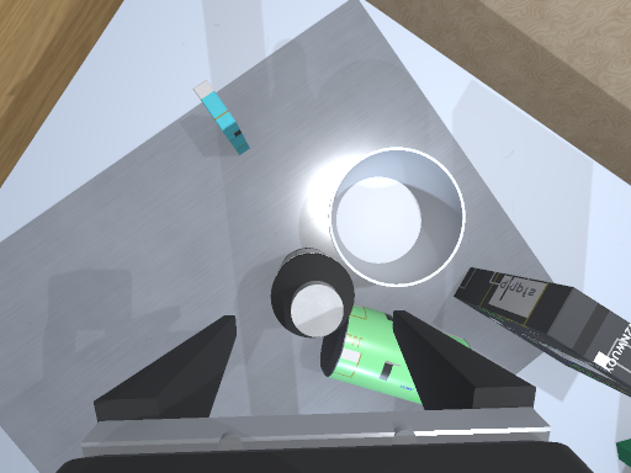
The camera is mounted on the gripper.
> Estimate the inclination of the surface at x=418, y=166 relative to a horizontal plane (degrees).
80
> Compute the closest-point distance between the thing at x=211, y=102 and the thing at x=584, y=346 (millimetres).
255
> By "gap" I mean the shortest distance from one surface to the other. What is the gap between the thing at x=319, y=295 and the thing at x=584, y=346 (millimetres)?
123
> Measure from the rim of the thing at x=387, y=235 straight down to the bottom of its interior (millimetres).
51
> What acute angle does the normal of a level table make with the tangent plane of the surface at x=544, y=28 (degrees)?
0
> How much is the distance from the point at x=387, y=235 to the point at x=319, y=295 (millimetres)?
142
